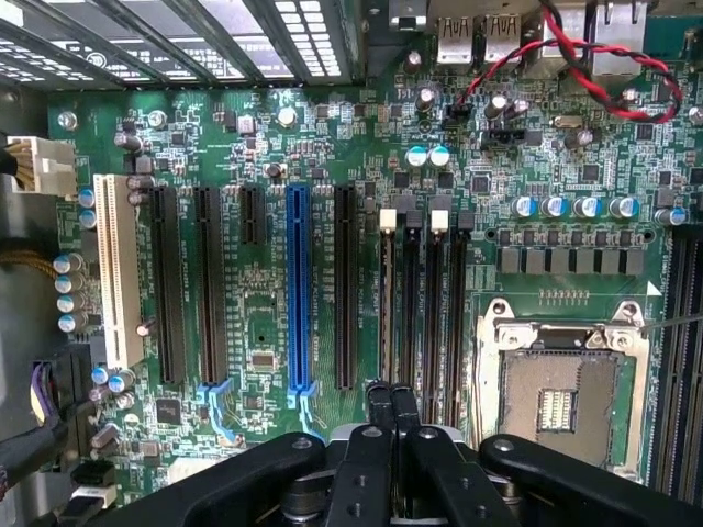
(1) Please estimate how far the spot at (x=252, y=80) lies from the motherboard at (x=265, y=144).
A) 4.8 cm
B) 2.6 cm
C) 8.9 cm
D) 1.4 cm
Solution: B
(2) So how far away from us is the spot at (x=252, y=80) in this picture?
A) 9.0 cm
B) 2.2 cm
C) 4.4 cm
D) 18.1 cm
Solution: D
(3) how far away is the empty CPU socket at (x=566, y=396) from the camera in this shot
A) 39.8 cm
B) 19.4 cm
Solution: B
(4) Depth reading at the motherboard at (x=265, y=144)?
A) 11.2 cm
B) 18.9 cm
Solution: B
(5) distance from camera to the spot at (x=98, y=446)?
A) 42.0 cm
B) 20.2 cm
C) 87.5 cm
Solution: B
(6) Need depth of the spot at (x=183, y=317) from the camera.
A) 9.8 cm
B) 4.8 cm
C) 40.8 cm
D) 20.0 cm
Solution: D
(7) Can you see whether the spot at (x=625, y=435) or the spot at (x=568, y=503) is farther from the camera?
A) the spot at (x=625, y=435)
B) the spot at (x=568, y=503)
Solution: A
